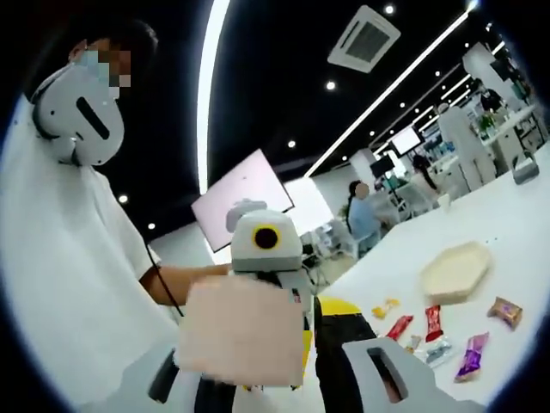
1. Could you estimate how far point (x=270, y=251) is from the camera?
That's 7.1 inches.
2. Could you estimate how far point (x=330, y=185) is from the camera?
That's 232.9 inches.
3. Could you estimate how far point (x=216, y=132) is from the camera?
That's 100.1 inches.
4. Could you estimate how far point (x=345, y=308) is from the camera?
That's 3.3 inches.
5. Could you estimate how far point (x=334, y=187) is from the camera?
That's 233.0 inches.
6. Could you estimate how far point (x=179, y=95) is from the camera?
That's 63.6 inches.
